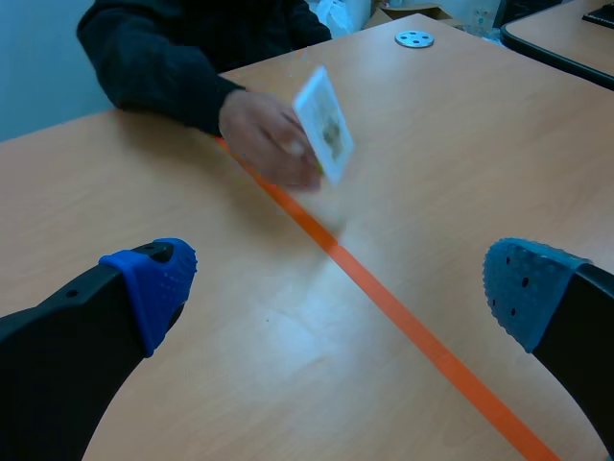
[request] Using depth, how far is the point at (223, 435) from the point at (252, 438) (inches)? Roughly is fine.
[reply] The distance is about 1 in.
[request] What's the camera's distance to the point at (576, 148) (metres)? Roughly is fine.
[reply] Looks like 0.50 m.
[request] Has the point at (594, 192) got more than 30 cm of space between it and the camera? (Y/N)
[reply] Y.
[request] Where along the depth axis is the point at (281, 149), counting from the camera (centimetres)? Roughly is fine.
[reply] 36 cm.
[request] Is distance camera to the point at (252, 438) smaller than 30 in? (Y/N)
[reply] Y.
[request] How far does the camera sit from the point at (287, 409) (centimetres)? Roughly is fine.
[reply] Close to 29 cm.
